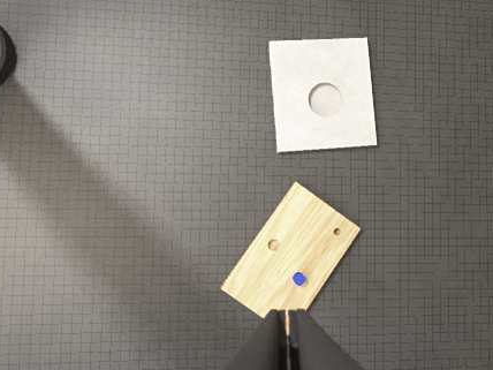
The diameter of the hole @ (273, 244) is 0.5 inches.
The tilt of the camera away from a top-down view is 1 deg.
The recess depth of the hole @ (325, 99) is 0.3 inches.
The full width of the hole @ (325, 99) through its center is 1.6 inches.
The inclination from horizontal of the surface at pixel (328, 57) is 0 deg.
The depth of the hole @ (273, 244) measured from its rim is 0.3 inches.
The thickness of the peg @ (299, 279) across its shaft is 0.5 inches.
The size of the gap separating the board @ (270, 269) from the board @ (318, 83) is 1.4 inches.
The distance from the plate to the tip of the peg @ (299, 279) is 0.4 inches.
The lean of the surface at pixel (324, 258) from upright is 90 deg.
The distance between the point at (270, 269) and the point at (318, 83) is 8.6 inches.
